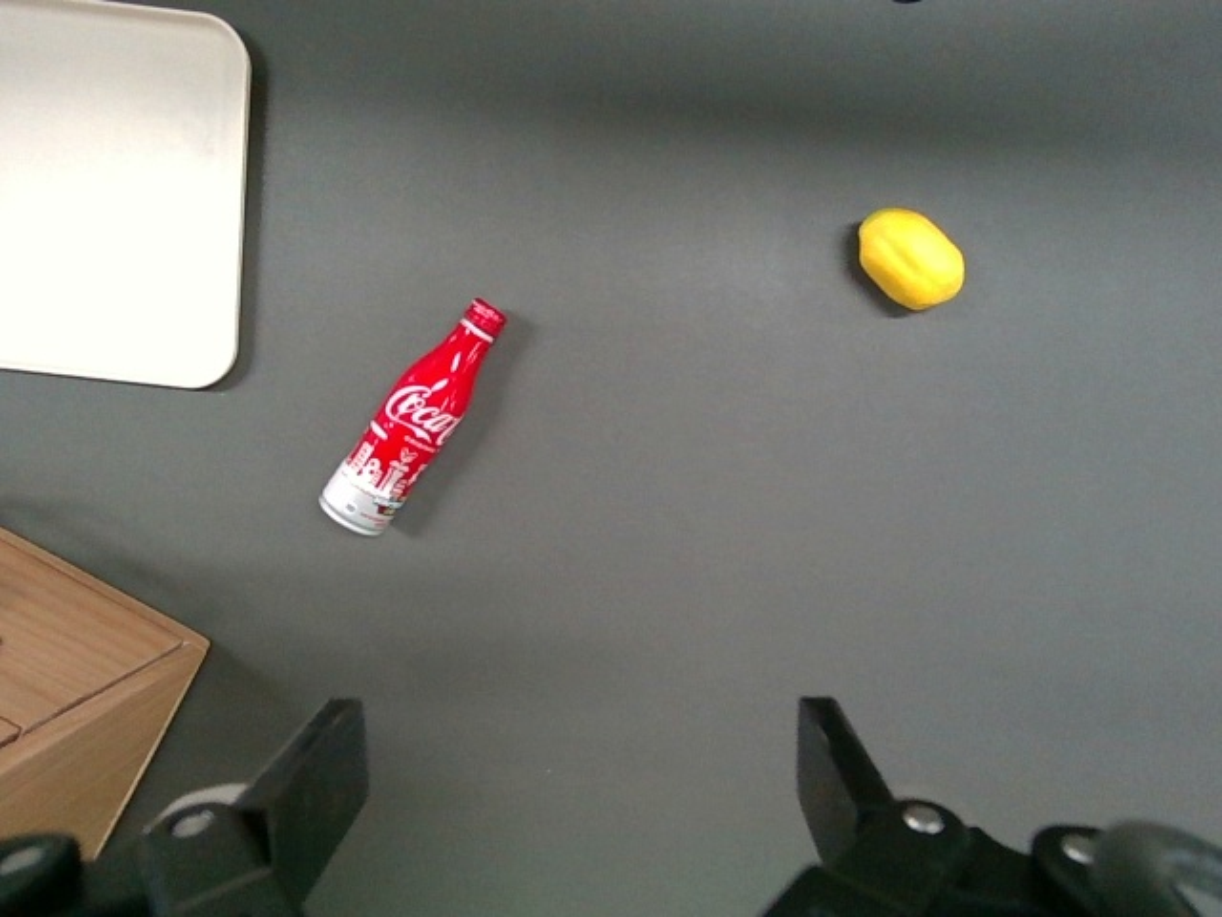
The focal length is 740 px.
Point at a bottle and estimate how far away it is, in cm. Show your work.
Location: (422, 409)
Edge pixels: (344, 524), (492, 306)
Apparent span = √((492 − 344)² + (524 − 306)²) = 263 px
True span ≈ 18.9 cm
Distance = focal length × true span / apparent span = 740 × 18.9 / 263 = 53.2 cm
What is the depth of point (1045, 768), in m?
0.592
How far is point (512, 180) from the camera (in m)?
0.542
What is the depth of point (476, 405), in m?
0.560
